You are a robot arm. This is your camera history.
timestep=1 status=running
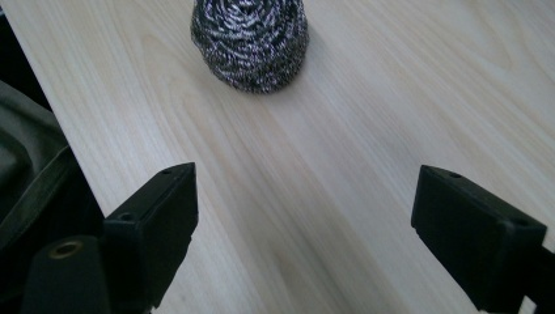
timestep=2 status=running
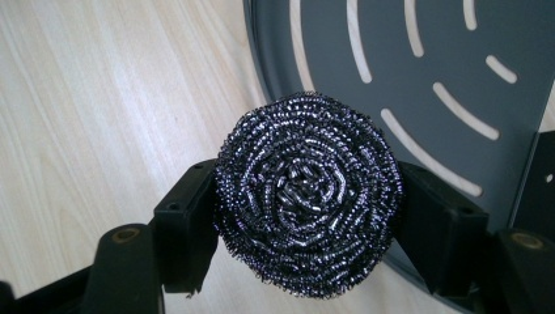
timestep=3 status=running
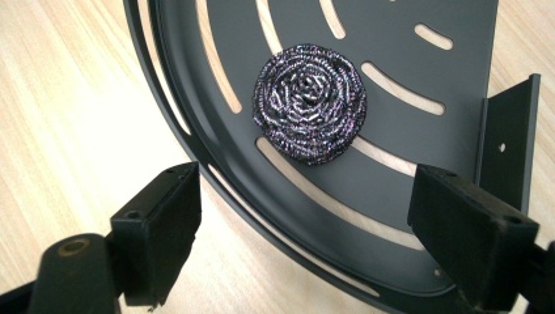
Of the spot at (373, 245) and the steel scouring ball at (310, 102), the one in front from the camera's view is the steel scouring ball at (310, 102).
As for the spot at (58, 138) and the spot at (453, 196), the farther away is the spot at (58, 138).
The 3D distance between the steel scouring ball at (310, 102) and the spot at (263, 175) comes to 6 centimeters.
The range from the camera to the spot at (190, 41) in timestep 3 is 19 centimeters.
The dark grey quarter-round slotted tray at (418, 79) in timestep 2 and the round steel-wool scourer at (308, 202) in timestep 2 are 16 centimeters apart.
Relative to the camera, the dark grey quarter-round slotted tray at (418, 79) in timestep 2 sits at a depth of 20 centimeters.
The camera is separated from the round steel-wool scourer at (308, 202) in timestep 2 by 8 centimeters.
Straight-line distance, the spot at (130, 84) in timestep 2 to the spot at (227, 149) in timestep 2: 16 centimeters.
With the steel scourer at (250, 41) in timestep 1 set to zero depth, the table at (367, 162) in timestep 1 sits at 2 centimeters.
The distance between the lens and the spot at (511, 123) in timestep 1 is 16 centimeters.
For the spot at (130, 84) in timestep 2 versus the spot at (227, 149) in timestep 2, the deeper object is the spot at (130, 84) in timestep 2.
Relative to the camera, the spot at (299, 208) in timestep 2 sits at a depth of 8 centimeters.
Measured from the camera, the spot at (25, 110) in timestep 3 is 19 centimeters away.
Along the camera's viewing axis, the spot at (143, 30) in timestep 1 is 18 centimeters out.
